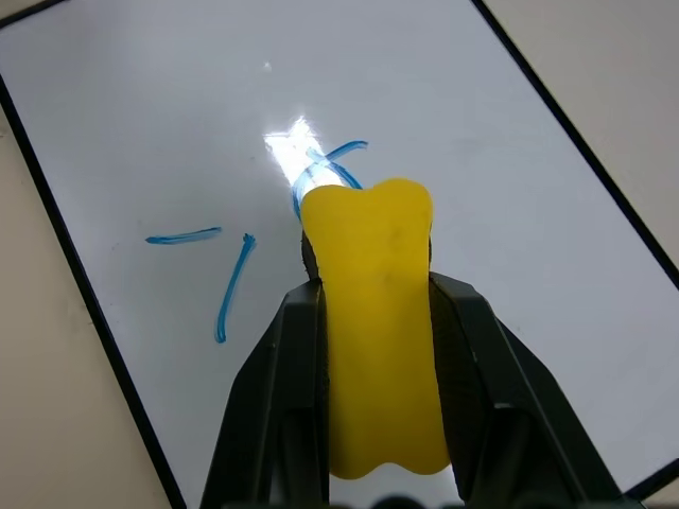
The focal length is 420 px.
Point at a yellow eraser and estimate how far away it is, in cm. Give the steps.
Location: (368, 233)
Opposite edges: (365, 189), (383, 462)
Apparent size = sqrt((383 - 365)^2 + (462 - 189)^2) = 274 px
True size ≈ 5.8 cm
Depth = focal length * true size / apparent size = 420 * 5.8 / 274 = 8.9 cm
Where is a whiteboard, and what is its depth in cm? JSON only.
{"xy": [152, 103], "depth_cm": 16.6}
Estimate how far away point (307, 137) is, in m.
0.166
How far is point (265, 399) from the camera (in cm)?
6.4
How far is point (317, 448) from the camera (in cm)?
6.4
